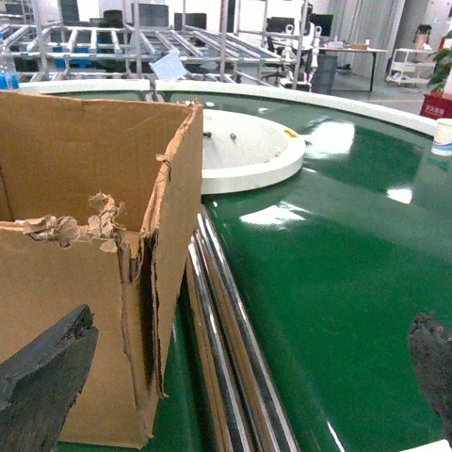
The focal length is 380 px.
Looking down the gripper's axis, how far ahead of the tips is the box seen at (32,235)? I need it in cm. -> about 7.6 centimetres
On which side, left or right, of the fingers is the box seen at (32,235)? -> left
